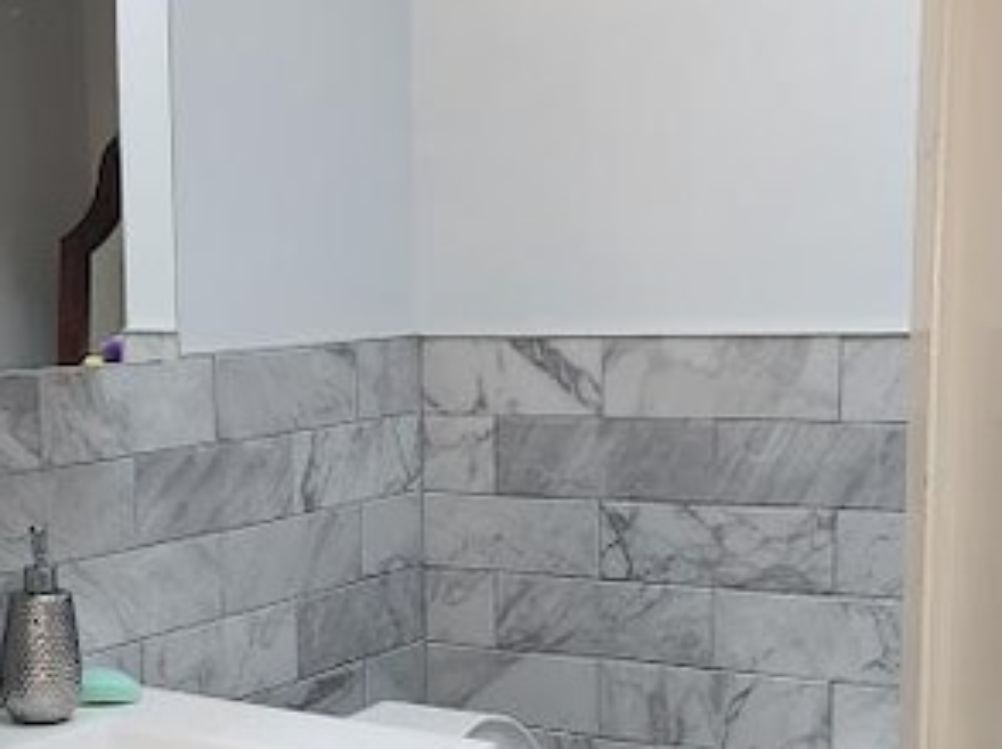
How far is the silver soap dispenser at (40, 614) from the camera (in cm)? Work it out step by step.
Edges: (45, 528), (37, 727)
Real size ~ 20.7 cm
Apparent size = sqrt((45 - 37)**2 + (727 - 528)**2) = 199 px
Focal length ~ 1980 px
Depth = focal length * real size / apparent size = 1980 * 20.7 / 199 = 206.0 cm
